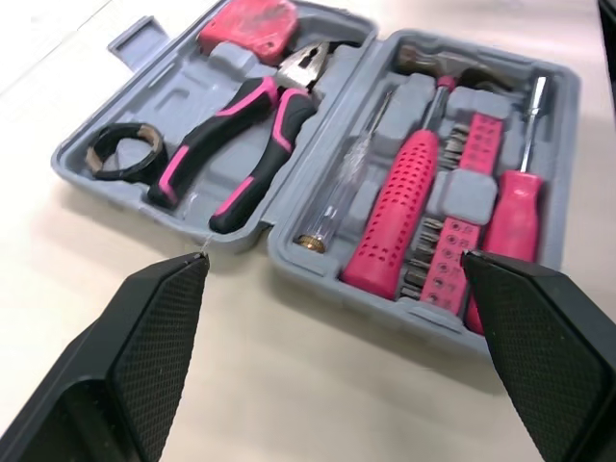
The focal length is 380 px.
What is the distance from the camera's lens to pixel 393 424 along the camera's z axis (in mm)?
143

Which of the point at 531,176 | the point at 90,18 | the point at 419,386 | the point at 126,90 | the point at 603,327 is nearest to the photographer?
the point at 603,327

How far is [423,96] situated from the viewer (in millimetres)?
224

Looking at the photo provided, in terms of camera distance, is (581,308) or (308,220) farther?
(308,220)

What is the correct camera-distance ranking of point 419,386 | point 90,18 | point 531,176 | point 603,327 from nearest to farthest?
point 603,327, point 419,386, point 531,176, point 90,18

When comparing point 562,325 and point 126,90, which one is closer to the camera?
point 562,325

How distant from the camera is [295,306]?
170 mm

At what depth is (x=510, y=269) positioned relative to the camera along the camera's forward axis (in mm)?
80

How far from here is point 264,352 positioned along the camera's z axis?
0.161 m

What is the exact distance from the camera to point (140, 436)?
6.3 cm

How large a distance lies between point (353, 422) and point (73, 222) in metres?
0.180

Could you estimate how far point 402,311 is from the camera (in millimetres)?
150

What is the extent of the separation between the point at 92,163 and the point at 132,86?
6.2cm

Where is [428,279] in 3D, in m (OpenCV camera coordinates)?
(0.053, 0.020, 0.162)

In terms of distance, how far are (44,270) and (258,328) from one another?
0.119 meters

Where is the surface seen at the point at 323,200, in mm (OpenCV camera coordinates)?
(9, -16, 186)

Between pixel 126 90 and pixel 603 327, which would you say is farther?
pixel 126 90

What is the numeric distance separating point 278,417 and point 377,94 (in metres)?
0.182

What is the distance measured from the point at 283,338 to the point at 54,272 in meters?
0.125

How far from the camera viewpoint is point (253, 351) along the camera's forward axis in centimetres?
16.2

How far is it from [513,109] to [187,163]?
0.188 meters

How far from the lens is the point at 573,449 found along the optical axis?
0.062 metres

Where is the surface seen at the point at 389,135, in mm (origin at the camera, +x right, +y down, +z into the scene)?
(46, -53, 207)
